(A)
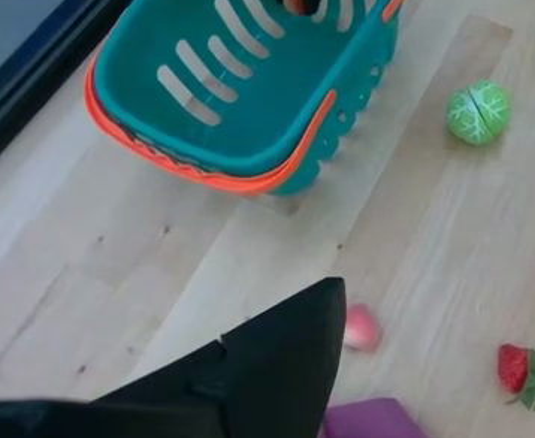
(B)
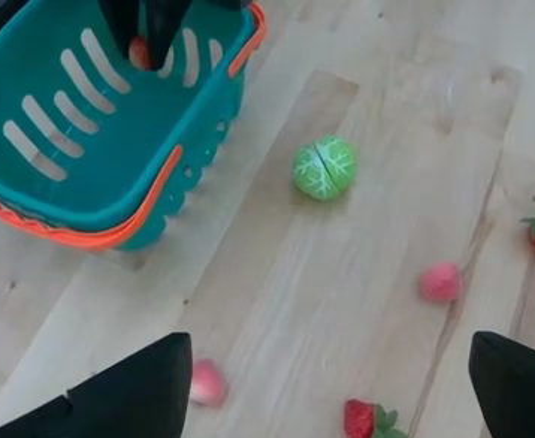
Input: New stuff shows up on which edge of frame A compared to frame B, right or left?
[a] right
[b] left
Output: b
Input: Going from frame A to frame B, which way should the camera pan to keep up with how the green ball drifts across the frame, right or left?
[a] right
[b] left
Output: b
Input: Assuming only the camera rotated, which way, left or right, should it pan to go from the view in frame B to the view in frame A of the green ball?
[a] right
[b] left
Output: b
